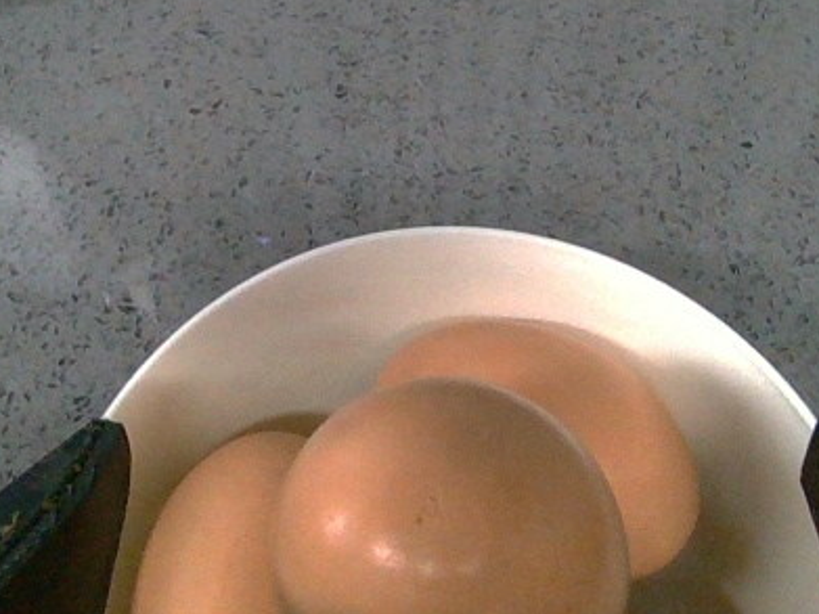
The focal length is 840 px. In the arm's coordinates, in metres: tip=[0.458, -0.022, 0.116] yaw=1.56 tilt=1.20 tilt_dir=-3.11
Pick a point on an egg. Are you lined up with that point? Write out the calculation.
Egg: pixel (451, 571)
Where the gripper would land if it went straight down: (446, 444)
Offset right in the picture: about 0.000 m
Offset up in the picture: about -0.018 m
Picture right, in the arm's axes = (cos(yaw), sin(yaw)) = (cos(1.56), sin(1.56)) = (0.011, 1.000)
Picture up, in the arm's axes = (-sin(yaw), cos(yaw)) = (-1.000, 0.011)
Move = offset right * picture right + offset up * picture up = 0.000 * (0.011, 1.000) + (-0.018) * (-1.000, 0.011) = (0.018, 0.000) m
New position = tip + move = (0.458, -0.022) + (0.018, 0.000) = (0.476, -0.022) m
Length of the move = sqrt(0.018^2 + 0.000^2) = 0.018 m
Lined up (within 0.02 m)? 0.018 < 0.02, so yes
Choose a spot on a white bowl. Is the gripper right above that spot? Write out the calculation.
White bowl: pixel (298, 340)
Where the gripper would land if it went straight down: (446, 444)
Offset right in the picture: about -0.024 m
Offset up in the picture: about 0.033 m
Picture right, in the arm's axes = (cos(yaw), sin(yaw)) = (cos(1.56), sin(1.56)) = (0.011, 1.000)
Picture up, in the arm's axes = (-sin(yaw), cos(yaw)) = (-1.000, 0.011)
Move = offset right * picture right + offset up * picture up = -0.024 * (0.011, 1.000) + 0.033 * (-1.000, 0.011) = (-0.033, -0.024) m
New position = tip + move = (0.458, -0.022) + (-0.033, -0.024) = (0.425, -0.046) m
Length of the move = sqrt((-0.033)^2 + (-0.024)^2) = 0.041 m
Lined up (within 0.02 m)? 0.041 >= 0.02, so no
